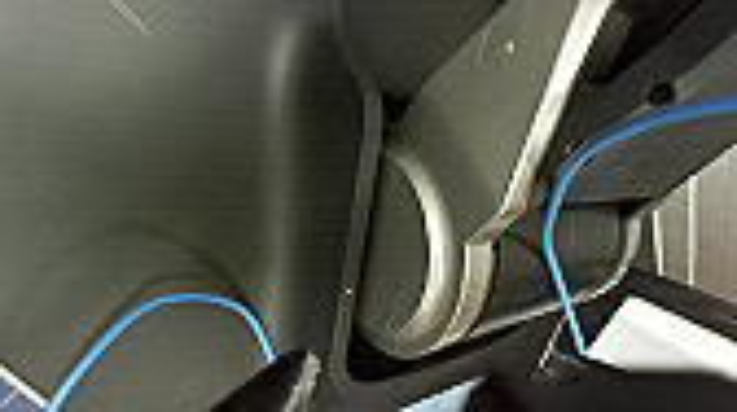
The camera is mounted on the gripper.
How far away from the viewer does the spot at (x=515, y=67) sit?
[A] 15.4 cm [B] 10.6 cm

A

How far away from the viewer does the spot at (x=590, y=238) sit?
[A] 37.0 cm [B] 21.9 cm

B

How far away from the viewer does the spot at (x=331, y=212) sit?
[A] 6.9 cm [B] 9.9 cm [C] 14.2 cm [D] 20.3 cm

D

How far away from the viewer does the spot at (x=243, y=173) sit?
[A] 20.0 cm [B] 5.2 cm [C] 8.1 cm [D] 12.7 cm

A

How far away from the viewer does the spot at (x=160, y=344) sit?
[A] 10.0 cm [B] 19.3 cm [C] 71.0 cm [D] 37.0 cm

B

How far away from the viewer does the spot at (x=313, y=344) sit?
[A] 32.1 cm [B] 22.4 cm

B

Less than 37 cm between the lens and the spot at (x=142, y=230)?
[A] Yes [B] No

A

